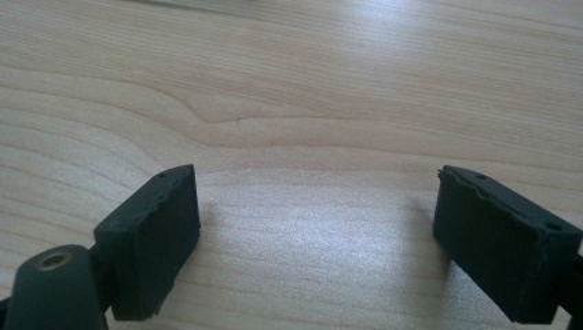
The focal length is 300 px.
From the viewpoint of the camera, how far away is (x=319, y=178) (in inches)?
4.48

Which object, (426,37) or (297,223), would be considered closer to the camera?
(297,223)

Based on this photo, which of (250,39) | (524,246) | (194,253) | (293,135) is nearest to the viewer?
(524,246)

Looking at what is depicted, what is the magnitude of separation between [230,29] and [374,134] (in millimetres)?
90

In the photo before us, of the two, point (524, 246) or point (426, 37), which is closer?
point (524, 246)

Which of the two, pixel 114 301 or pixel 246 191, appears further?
pixel 246 191

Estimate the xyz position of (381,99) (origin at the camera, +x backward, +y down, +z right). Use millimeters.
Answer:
(-132, -29, 40)

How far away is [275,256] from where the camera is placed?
10.0 cm

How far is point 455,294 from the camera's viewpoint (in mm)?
95

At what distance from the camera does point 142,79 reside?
13.6 cm

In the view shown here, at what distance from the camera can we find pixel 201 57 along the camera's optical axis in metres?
0.142

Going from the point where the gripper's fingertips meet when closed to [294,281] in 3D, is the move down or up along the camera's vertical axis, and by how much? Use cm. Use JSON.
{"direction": "down", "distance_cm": 3.1}

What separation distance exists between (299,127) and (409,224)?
2.22 inches

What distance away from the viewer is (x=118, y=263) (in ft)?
0.198

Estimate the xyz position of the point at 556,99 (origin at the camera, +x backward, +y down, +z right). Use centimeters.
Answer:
(-13.3, -2.9, 11.9)

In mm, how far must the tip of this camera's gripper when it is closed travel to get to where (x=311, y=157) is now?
11

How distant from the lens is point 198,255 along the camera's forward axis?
3.95 inches

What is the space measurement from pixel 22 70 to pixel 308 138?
137 mm

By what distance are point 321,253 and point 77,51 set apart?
5.85 inches

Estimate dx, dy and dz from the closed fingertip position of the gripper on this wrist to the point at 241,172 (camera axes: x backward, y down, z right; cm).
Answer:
(-0.2, -0.4, -2.8)

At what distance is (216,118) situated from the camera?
12.6 cm

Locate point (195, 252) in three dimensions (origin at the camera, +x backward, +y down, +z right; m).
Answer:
(-0.101, 0.030, -0.032)

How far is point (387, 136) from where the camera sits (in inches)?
4.83

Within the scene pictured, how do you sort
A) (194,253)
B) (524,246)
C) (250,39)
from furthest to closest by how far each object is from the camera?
1. (250,39)
2. (194,253)
3. (524,246)

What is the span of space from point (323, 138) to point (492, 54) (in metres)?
0.098

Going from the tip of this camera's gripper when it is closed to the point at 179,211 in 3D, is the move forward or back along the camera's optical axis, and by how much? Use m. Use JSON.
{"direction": "back", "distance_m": 0.035}
